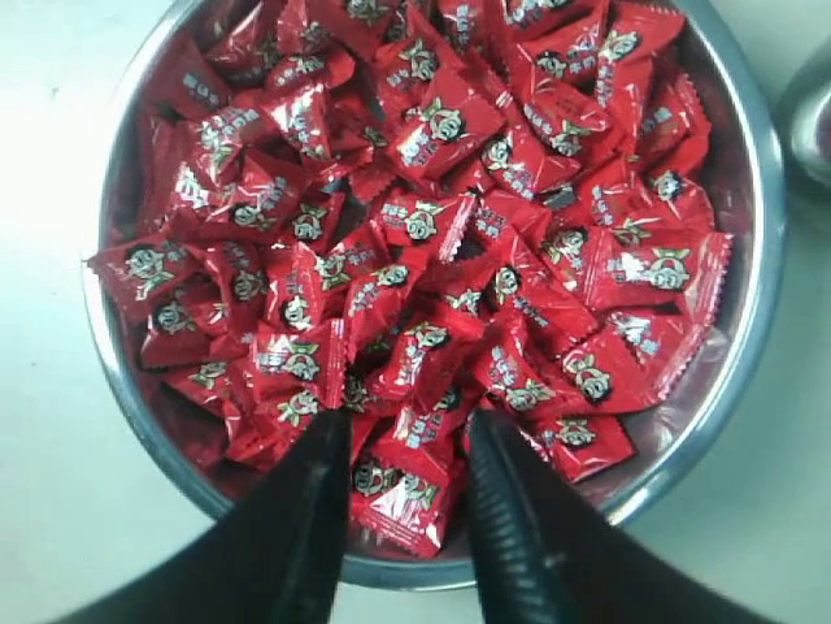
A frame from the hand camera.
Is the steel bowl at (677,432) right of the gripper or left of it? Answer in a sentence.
Relative to my fingers, the steel bowl at (677,432) is on my right.
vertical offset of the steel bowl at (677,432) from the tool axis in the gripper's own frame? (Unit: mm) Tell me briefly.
Move the gripper 38 millimeters down.
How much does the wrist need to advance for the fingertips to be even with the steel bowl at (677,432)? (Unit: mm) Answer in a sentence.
Counting only the direction the gripper points, the steel bowl at (677,432) is ahead of the jaw tips by 64 millimeters.
